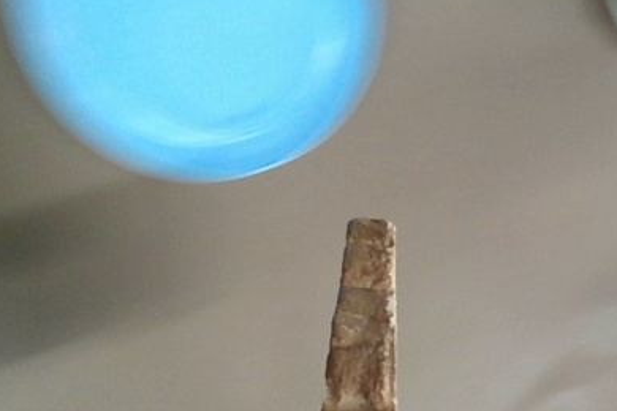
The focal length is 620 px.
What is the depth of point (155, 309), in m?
0.48
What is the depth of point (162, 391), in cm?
52.9
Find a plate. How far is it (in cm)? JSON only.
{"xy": [200, 41], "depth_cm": 37.9}
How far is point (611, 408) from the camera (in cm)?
82.0
